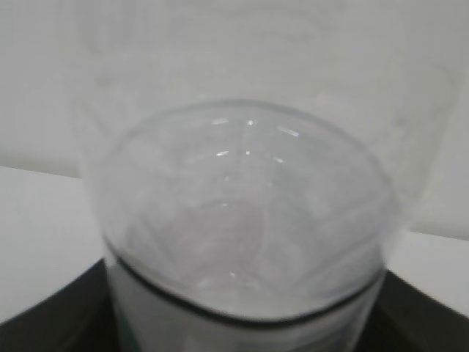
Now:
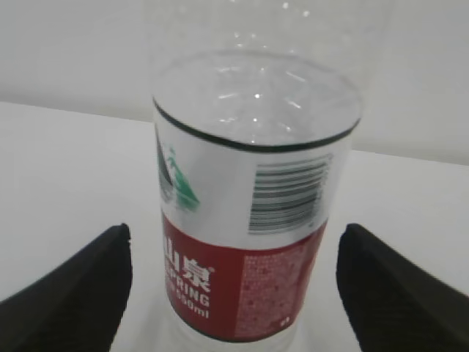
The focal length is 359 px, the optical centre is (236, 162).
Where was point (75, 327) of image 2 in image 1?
on the gripper
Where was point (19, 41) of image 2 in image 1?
[35, 117]
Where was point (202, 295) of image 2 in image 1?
out of view
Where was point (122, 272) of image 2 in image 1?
on the gripper
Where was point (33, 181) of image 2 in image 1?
[43, 251]
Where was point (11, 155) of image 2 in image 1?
[23, 225]
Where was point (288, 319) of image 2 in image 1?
out of view
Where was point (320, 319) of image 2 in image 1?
out of view
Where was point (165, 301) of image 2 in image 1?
out of view
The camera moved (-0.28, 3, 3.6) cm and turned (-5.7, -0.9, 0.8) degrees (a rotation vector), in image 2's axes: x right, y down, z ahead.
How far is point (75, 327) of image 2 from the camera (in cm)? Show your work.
Match in image 1: it moves with the camera, so can't triangulate
Depth by eye ≈ 7.7 cm
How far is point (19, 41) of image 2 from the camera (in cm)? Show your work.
Match in image 1: (35, 117)
Lens distortion: small
Without the rotation = (35, 117) rotated by (5.7, 0.9, -0.8) degrees = (38, 84)
Disparity in y = 84 − 41 = 43 px
Pixels from centre = 84 − 162 = -78 px
Depth = (focal length × move down − pixels from centre × move ahead) ÷ disparity = (359 × 3 − (-78) × 3.6) ÷ 43 = (1077 − (-280.8)) ÷ 43 = 1357.8 ÷ 43 = 31.6 cm
